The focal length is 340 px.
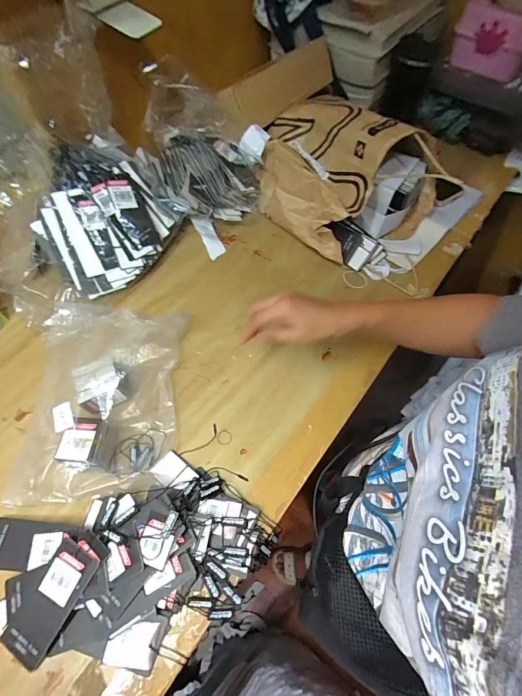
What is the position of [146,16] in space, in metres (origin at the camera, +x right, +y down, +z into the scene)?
(-0.159, -0.462, 0.530)

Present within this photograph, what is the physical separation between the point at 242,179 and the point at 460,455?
22.61 inches

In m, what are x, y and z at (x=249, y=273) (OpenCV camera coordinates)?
(-0.018, -0.124, 0.602)

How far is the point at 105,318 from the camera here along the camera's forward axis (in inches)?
20.93

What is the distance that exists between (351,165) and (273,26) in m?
0.441

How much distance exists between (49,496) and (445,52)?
122.2 cm

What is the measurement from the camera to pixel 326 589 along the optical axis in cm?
34.1

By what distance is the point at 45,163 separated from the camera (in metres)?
0.536

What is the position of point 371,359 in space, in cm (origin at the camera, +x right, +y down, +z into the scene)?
(16.3, 1.9, 49.5)

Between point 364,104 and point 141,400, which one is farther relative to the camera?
point 364,104

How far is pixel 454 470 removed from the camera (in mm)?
236

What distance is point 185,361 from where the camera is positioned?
1.660 feet

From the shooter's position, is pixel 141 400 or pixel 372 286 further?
pixel 372 286

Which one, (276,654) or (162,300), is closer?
(162,300)

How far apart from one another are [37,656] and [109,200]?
1.838 ft

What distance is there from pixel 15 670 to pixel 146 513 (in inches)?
6.97

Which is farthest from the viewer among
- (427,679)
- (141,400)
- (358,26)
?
(358,26)

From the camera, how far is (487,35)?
76.5 centimetres

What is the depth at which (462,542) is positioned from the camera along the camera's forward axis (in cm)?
19.7

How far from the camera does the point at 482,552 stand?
0.606 ft

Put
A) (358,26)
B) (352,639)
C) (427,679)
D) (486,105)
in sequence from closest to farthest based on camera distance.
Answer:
1. (427,679)
2. (352,639)
3. (358,26)
4. (486,105)

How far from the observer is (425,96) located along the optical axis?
0.815 meters

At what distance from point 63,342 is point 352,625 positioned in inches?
19.77
